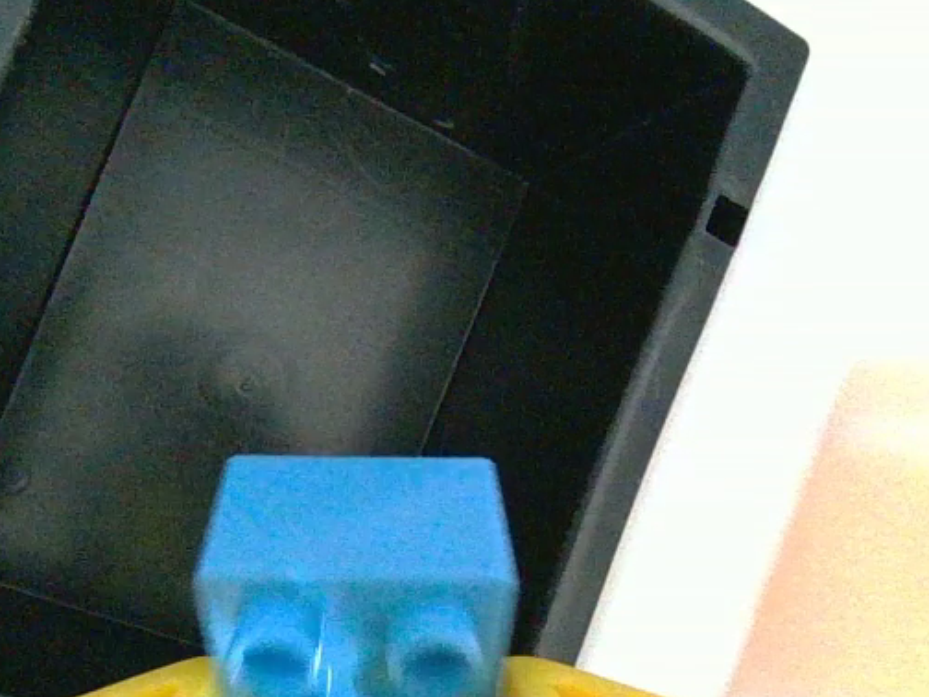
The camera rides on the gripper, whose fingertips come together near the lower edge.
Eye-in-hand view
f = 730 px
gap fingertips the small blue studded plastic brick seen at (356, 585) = 3 centimeters.
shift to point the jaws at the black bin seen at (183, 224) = Left by 4 centimeters and up by 4 centimeters.
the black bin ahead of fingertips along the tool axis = 11 centimeters.
